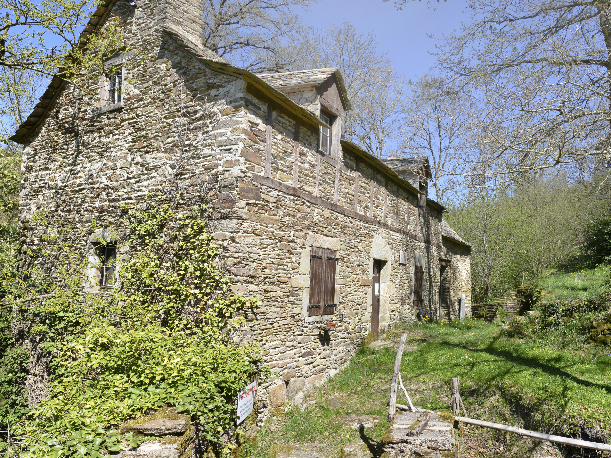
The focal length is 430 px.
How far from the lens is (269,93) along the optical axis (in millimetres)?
7241

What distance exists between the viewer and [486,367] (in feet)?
28.7

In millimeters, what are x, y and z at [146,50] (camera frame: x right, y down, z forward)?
(-3004, -3300, 7911)

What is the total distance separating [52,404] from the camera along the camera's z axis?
16.5ft

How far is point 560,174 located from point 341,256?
414 inches

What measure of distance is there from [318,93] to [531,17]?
6.31 metres

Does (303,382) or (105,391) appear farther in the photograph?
(303,382)

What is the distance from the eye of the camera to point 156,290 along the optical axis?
23.0 feet

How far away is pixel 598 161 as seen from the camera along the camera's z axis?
10181mm

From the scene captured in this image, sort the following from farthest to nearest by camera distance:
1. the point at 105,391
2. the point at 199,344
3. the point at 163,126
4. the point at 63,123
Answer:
the point at 63,123 > the point at 163,126 > the point at 199,344 > the point at 105,391

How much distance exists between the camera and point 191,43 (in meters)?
7.53

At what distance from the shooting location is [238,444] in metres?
6.12

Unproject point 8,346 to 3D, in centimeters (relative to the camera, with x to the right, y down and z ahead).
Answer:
(-652, 257, 868)

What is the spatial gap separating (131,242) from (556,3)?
11.6 metres

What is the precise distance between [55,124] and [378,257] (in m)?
8.34

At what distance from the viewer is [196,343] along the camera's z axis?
635cm

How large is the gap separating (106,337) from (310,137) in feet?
17.1

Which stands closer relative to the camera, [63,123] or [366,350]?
[63,123]

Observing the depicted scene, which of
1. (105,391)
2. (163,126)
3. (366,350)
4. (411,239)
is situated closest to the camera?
(105,391)

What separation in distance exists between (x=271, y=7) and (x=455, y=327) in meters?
13.9

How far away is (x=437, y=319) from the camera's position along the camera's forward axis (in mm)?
16059

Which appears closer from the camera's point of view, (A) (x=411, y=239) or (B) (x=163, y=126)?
(B) (x=163, y=126)

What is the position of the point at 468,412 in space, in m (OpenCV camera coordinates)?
(2.59, 3.02, 7.33)
